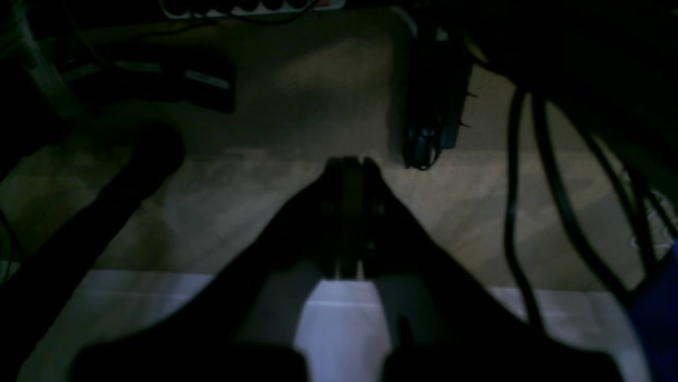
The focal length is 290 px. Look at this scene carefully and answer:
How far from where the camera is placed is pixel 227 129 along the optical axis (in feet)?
1.119

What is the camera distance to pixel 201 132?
346 mm
